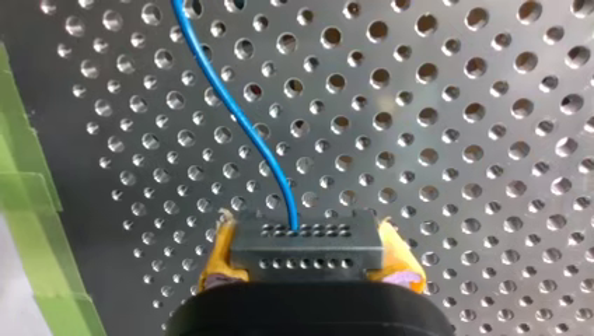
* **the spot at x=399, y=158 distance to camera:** 8.1 inches.
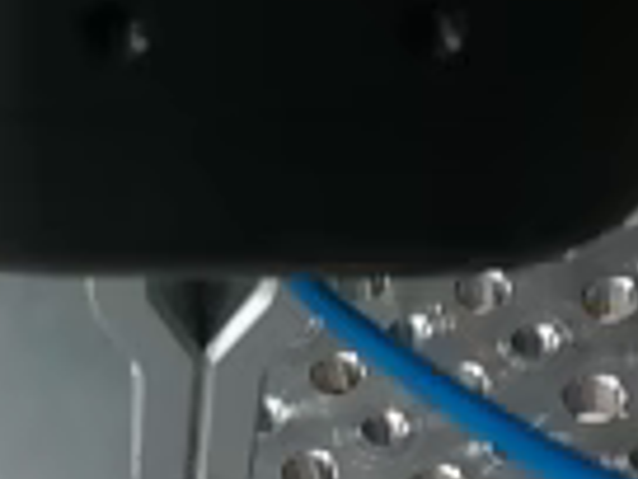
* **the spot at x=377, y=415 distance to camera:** 9.2 inches.
